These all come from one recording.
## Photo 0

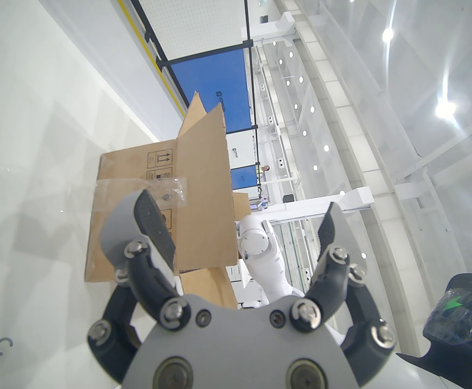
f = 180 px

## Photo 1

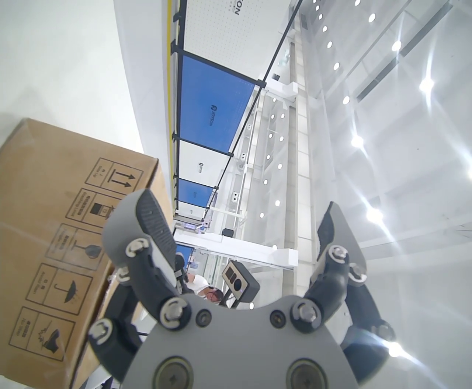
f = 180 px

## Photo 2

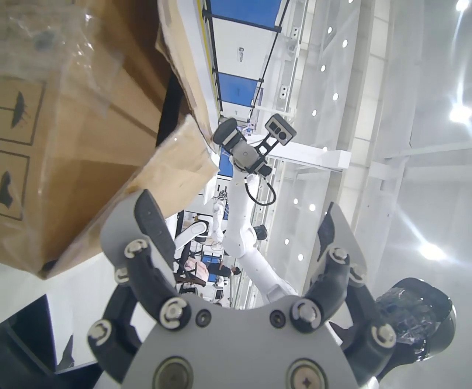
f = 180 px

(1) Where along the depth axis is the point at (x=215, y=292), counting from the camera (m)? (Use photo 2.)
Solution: 3.95 m.
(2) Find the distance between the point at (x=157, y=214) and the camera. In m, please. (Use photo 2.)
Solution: 0.10 m.
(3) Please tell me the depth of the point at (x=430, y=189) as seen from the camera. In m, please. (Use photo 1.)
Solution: 2.93 m.
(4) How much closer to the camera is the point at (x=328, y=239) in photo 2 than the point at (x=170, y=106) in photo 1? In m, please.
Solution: 2.34 m.
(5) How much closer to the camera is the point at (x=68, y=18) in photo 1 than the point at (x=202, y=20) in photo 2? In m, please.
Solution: 2.14 m.
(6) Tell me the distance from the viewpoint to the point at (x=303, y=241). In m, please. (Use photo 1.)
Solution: 5.02 m.
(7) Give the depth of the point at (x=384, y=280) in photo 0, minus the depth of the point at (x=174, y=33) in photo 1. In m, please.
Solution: 2.45 m.
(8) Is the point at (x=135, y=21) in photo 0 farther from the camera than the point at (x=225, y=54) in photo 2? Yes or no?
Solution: No.
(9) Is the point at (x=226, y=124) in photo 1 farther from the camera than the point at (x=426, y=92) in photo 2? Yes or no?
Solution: No.
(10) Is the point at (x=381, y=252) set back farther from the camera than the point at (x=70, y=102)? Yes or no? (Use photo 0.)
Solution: Yes.
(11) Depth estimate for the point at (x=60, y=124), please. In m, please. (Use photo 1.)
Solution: 0.23 m.
